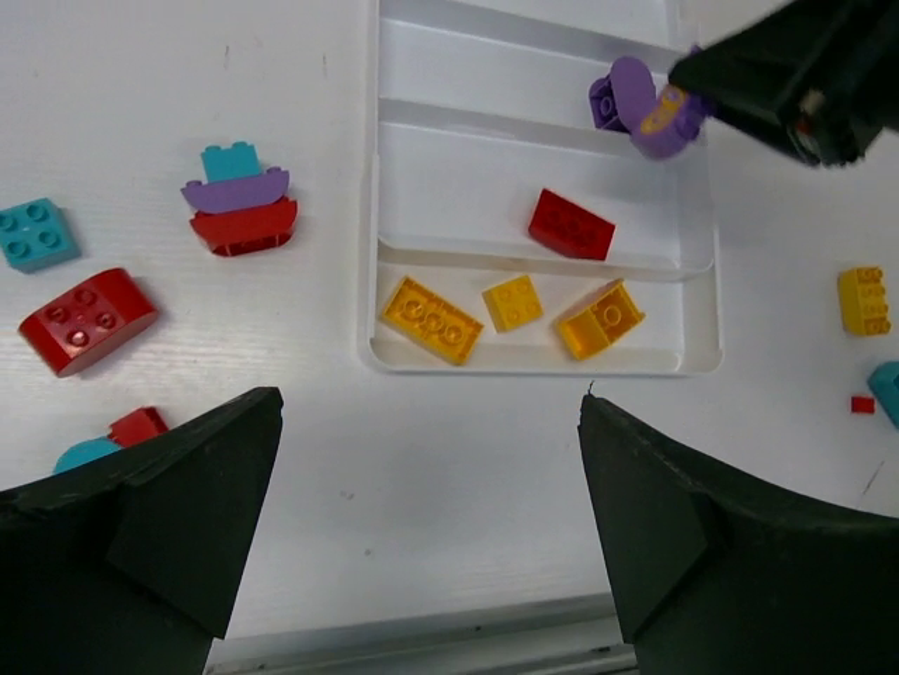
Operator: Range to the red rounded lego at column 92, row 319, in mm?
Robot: roughly 293 millimeters
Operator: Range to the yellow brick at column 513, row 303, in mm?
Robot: roughly 387 millimeters
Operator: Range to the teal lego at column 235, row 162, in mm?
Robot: roughly 329 millimeters
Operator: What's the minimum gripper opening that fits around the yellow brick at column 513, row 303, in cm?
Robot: roughly 3.4 centimeters
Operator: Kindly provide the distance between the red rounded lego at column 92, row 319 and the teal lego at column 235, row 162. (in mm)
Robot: roughly 120 millimeters
